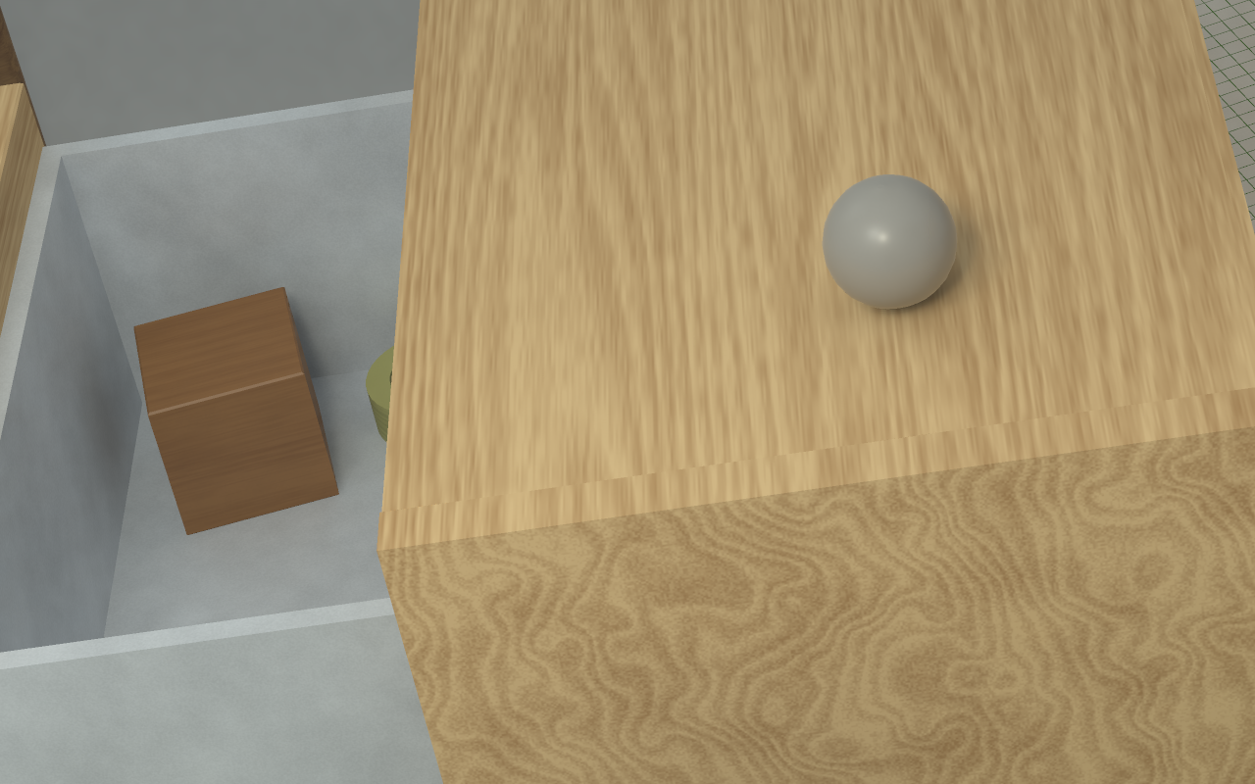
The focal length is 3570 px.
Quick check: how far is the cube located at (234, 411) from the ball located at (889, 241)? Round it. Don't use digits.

Thirty-three centimetres.

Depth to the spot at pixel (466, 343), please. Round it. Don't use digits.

One hundred nine centimetres.

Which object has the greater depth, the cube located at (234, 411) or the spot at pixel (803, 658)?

The cube located at (234, 411).

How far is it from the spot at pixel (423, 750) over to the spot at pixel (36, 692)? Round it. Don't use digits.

Twelve centimetres.

